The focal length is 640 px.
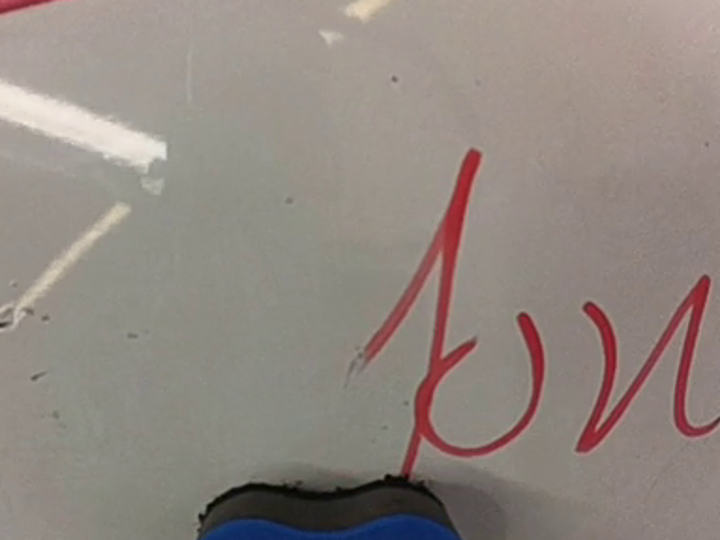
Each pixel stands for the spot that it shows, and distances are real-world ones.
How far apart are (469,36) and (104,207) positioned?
54 millimetres

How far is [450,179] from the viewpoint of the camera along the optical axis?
86 mm

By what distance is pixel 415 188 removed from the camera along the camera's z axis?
0.281 feet

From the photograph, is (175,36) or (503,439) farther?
(503,439)

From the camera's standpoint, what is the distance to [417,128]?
0.275ft

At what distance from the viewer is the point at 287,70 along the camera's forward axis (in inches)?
3.14

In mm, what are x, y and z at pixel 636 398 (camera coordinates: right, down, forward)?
(47, 21, 99)

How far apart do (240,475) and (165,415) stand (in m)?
0.01

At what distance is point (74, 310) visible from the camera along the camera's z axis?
8.3cm

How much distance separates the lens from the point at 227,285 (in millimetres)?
85

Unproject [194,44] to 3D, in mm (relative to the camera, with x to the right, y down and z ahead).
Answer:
(-21, -29, 77)

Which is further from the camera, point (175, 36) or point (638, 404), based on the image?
point (638, 404)

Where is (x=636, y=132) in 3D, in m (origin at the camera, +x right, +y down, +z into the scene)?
(0.041, -0.021, 0.088)

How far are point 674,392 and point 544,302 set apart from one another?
32mm

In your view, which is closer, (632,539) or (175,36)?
(175,36)

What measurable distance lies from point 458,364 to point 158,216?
0.156 feet

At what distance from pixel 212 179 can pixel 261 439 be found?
0.04 m

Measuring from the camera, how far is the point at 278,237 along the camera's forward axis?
0.09m

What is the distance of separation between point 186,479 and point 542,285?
6.1cm

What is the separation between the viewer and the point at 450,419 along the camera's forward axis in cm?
9.5

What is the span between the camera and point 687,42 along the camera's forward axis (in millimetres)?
85
